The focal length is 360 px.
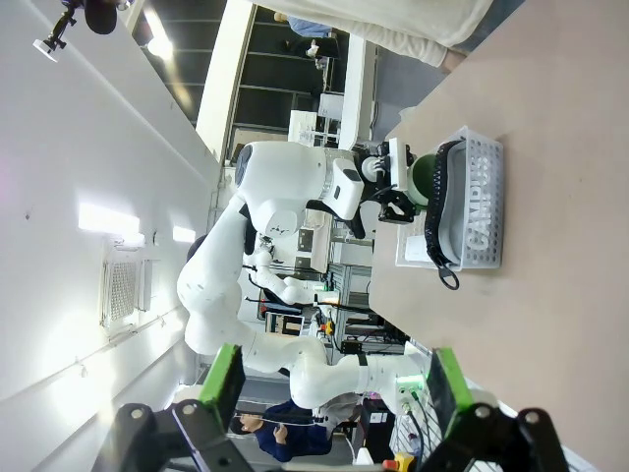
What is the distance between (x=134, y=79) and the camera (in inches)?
150.69

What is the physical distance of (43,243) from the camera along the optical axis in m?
2.515

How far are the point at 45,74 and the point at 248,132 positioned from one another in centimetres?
389.3

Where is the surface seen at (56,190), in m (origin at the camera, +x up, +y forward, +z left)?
(0.516, 2.662, 2.290)

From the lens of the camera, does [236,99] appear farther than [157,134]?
Yes

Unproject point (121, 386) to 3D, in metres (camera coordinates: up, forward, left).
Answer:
(-1.599, 3.510, 2.151)

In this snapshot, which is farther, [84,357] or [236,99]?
[236,99]

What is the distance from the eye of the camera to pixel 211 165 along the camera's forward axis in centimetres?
642.1

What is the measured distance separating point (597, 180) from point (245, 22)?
244.01 inches

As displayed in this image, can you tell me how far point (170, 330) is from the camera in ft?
16.182

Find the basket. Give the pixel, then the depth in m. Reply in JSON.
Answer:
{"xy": [482, 211], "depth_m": 0.533}

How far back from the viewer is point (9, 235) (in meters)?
2.076

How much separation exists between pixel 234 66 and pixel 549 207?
233.70 inches

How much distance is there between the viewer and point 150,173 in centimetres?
451.7

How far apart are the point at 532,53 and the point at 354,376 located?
96.8 cm

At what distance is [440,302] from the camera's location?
2.941ft

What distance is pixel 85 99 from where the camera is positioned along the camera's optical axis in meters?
2.940

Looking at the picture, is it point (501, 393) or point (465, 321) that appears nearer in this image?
point (501, 393)
